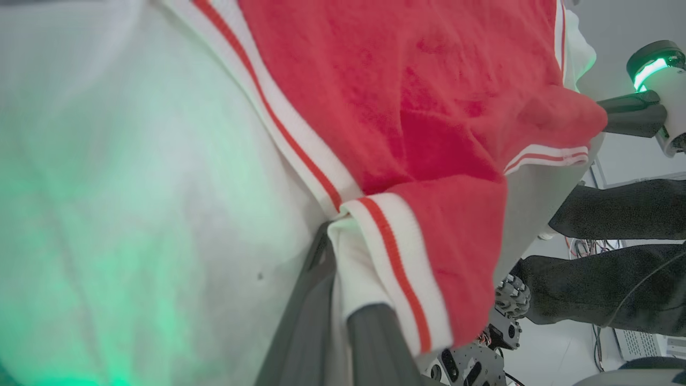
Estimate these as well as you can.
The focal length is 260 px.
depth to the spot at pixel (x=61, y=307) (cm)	6.5
